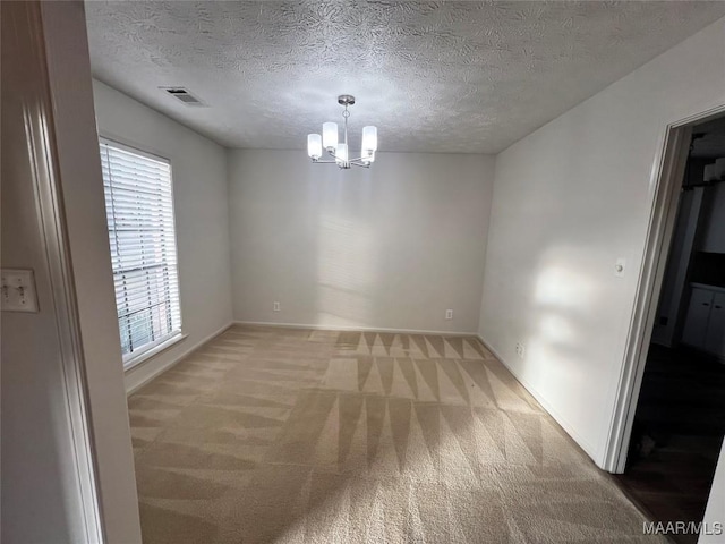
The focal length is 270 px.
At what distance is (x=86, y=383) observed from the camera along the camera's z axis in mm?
847

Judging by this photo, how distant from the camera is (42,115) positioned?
28.7 inches

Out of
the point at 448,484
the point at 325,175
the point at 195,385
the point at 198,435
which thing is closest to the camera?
the point at 448,484

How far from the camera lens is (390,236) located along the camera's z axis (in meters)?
3.82

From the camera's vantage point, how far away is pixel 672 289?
3.68 m

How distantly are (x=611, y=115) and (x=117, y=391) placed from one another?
3.03m

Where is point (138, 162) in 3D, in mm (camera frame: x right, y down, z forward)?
(-1983, -969, 2434)

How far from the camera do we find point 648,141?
5.15ft

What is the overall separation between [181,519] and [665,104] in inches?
133

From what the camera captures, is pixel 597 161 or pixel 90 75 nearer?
pixel 90 75

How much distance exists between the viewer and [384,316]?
4.02 m

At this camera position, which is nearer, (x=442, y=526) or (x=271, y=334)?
(x=442, y=526)

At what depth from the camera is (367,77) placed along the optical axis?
1.86 m

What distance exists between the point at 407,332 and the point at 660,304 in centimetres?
354

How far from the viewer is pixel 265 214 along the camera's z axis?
152 inches

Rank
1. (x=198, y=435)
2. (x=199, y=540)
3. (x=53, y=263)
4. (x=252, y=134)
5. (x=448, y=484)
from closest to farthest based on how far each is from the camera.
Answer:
(x=53, y=263) → (x=199, y=540) → (x=448, y=484) → (x=198, y=435) → (x=252, y=134)

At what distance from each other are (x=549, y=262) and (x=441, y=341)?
1800 millimetres

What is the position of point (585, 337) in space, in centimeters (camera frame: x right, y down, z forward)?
(160, 47, 197)

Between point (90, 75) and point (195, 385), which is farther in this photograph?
point (195, 385)

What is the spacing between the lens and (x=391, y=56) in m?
1.62

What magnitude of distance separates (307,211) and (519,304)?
9.33ft

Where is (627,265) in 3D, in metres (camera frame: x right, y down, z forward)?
(1.61, -0.04, 1.67)

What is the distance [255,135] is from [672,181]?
3.52 meters
